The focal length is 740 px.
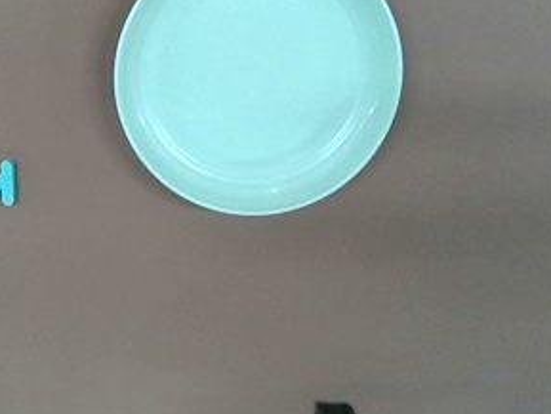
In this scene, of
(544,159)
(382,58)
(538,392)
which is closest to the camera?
(382,58)

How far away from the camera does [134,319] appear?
0.590m

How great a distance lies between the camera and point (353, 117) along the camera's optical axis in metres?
0.544

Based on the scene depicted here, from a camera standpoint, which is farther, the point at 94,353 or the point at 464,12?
the point at 94,353

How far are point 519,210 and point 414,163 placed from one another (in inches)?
3.62

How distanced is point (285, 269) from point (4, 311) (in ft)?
0.740

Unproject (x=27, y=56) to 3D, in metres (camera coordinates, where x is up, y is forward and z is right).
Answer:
(0.108, 0.503, -0.177)

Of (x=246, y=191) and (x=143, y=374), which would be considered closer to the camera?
(x=246, y=191)

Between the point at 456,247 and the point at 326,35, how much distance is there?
19.9 cm

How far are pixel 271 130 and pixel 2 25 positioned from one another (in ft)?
0.683

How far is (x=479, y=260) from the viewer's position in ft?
2.006

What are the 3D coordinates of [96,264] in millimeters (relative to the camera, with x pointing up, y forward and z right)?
(-45, 568, -140)

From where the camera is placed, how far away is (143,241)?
0.567 m

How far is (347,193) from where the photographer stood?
22.66 inches

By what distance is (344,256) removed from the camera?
595 millimetres

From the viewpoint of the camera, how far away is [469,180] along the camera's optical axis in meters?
0.585

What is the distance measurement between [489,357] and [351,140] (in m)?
0.228

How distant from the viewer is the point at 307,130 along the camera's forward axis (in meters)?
0.549

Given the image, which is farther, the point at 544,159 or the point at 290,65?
the point at 544,159

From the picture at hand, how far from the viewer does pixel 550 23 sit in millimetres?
551

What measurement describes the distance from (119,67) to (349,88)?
16.6 centimetres

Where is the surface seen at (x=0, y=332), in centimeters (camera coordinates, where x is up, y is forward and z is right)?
(-10.3, 57.8, -22.1)

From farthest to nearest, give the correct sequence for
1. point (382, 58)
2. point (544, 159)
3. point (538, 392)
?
point (538, 392), point (544, 159), point (382, 58)
